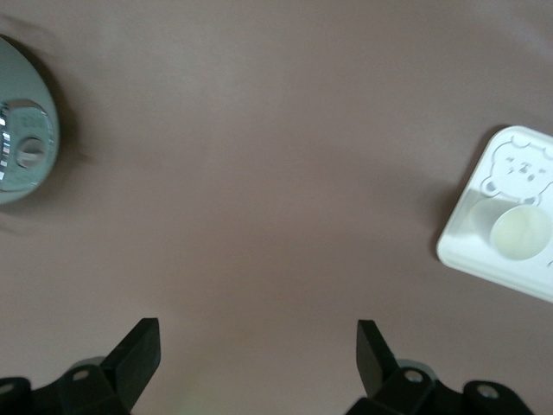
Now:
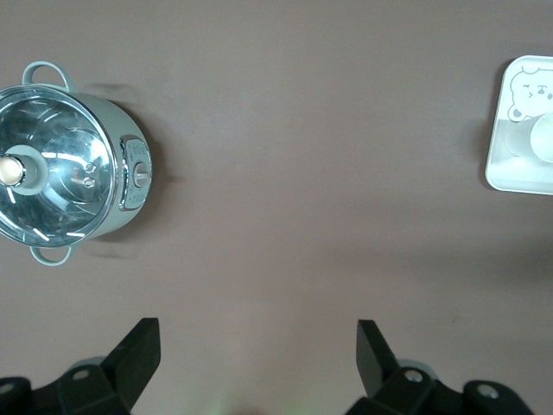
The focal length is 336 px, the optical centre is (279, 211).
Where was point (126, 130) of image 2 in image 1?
[21, 91]
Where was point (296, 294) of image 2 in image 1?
[204, 315]
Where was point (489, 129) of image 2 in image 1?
[456, 195]
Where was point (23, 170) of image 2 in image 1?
out of view
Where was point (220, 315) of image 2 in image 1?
[117, 317]
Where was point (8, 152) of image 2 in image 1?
out of view
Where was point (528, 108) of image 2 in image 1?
[504, 185]
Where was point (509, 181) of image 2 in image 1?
[459, 257]
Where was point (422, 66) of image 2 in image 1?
[404, 104]
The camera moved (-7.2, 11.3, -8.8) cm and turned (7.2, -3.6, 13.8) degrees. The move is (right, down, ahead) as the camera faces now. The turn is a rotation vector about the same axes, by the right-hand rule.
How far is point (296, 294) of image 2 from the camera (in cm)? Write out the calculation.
Match in image 1: (204, 315)
Lens distortion: small
Corrected for the turn = (204, 315) rotated by (-7.2, 3.6, -13.8) degrees = (256, 375)
Parallax in y = 375 − 294 = 81 px
Pixels from centre = 375 − 211 = 164 px
Depth = (focal length × move down − pixels from centre × move ahead) / parallax = (336 × 11.3 − 164 × (-8.8)) / 81 = (3796.8 − (-1443.2)) / 81 = 5240 / 81 = 64.7 cm
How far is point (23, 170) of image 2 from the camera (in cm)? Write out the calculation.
Match in image 1: out of view, so can't triangulate
Depth by eye ≈ 44.4 cm
